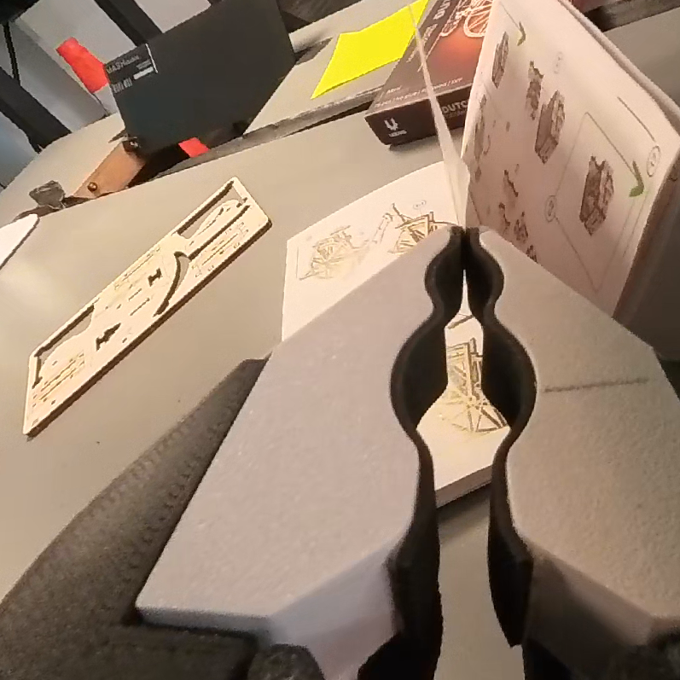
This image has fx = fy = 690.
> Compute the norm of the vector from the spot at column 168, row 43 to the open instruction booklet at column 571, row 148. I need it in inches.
They're about 22.5 inches apart.
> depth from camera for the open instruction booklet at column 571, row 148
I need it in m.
Roughly 0.147 metres from the viewpoint.
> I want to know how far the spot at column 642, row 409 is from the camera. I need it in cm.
Maybe 8.3 centimetres.
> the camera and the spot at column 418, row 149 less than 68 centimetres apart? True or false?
true
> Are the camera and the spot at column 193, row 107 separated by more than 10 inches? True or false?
true
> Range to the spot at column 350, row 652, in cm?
I'd say 7.5 centimetres.
